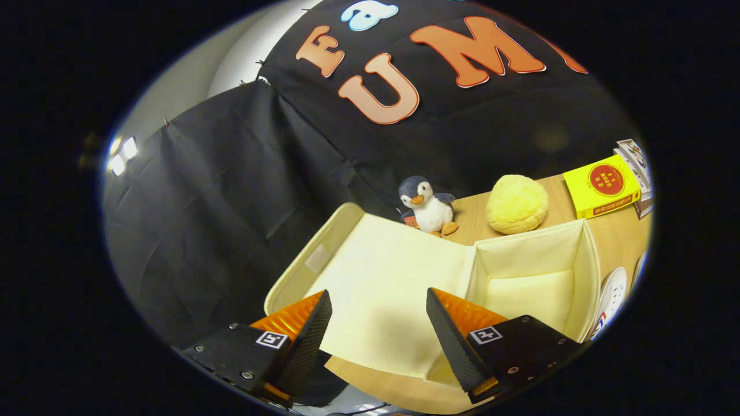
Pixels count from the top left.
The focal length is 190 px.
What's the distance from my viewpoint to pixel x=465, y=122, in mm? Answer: 518 mm.
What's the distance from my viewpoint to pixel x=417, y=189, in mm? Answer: 507 mm.
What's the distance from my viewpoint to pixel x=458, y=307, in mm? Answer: 102 mm.
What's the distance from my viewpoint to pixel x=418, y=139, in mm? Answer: 674 mm.
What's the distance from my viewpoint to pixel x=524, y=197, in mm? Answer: 317 mm.
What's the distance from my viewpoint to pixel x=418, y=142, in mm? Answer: 684 mm.
